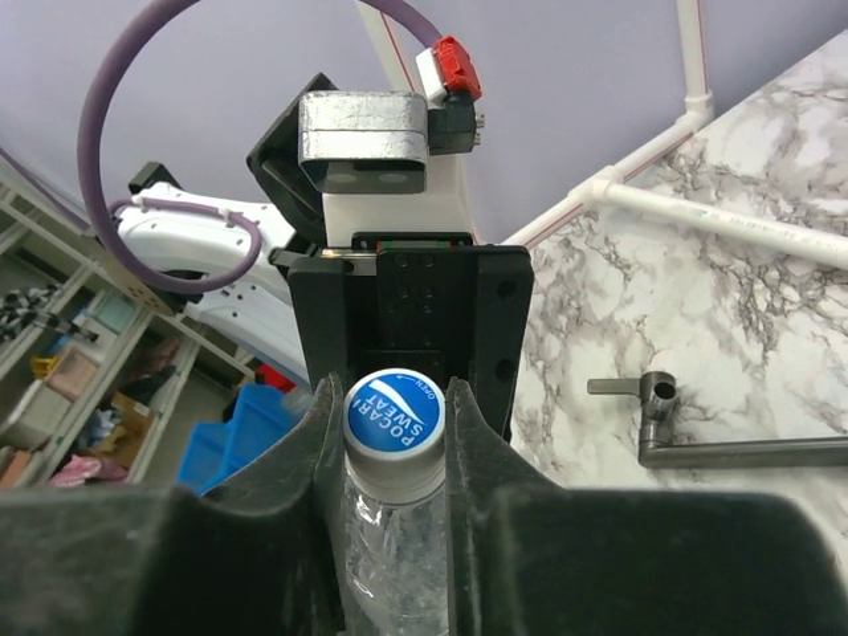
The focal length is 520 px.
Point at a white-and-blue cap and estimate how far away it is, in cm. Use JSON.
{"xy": [395, 404], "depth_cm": 13.6}
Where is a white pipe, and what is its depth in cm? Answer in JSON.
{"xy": [826, 248], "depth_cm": 42.5}
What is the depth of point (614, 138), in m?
0.723
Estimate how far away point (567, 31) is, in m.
0.639
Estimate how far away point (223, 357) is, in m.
2.698
